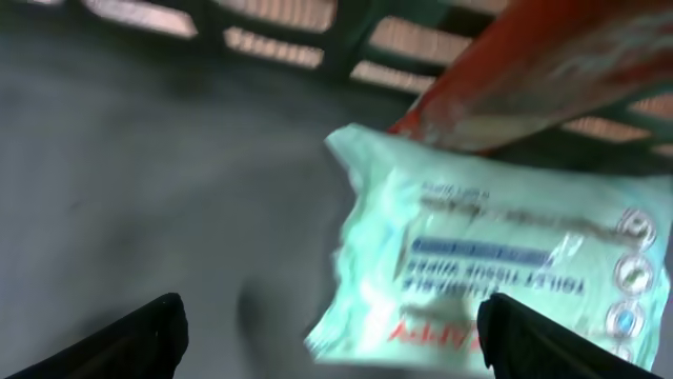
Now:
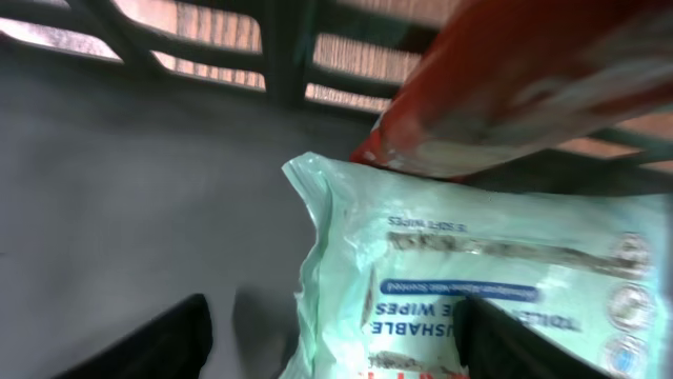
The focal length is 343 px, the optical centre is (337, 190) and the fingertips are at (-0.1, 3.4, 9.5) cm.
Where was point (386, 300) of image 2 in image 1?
[417, 256]
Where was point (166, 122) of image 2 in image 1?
[222, 95]
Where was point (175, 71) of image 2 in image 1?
[238, 47]
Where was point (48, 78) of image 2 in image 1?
[122, 51]
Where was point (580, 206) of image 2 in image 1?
[594, 183]
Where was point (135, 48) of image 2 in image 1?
[212, 24]
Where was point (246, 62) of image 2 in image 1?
[311, 39]
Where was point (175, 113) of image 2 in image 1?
[230, 87]
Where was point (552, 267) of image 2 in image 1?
[567, 235]
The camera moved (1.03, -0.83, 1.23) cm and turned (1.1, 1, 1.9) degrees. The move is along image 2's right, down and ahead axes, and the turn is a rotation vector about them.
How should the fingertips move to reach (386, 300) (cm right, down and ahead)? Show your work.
Same point in image 1: (417, 256)
Lens distortion: small
With the camera's turn undone = (417, 256) rotated by (-1.1, -1, -1.9) degrees = (413, 260)
Parallax in y = 260 − 300 = -40 px
Pixels from centre = 260 − 190 = 70 px
Depth = (focal length × move down − pixels from centre × move ahead) / parallax = (343 × (-0.83) − 70 × 1.23) / (-40) = (-284.69 − 86.1) / (-40) = -370.79 / (-40) = 9.3 cm
Right of the camera = (x − centre x) × depth / focal length = (386 − 337) × 9.3 / 343 = 1.3 cm
Down from the camera = (y − centre y) × depth / focal length = (300 − 190) × 9.3 / 343 = 3.0 cm
From the fingertips = (right, down, depth) − fingertips = (1.3, 3.0, 9.3) − (-0.1, 3.4, 9.5) = (1.4, -0.4, -0.2) cm
If I closed now, would that point be between the fingertips? yes
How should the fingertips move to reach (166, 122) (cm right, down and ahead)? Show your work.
Same point in image 1: (222, 95)
Lens distortion: small
With the camera's turn undone = (222, 95) rotated by (-1.1, -1, -1.9) degrees = (213, 105)
Parallax in x = 213 − 166 = 47 px
Pixels from centre = 213 − 337 = -124 px
Depth = (focal length × move right − pixels from centre × move ahead) / parallax = (343 × 1.03 − (-124) × 1.23) / 47 = (353.29 − (-152.52)) / 47 = 505.81 / 47 = 10.8 cm
Right of the camera = (x − centre x) × depth / focal length = (166 − 337) × 10.8 / 343 = -5.4 cm
Down from the camera = (y − centre y) × depth / focal length = (122 − 190) × 10.8 / 343 = -2.1 cm
From the fingertips = (right, down, depth) − fingertips = (-5.4, -2.1, 10.8) − (-0.1, 3.4, 9.5) = (-5.3, -5.5, 1.3) cm
If I closed now, would that point be between the fingertips? no
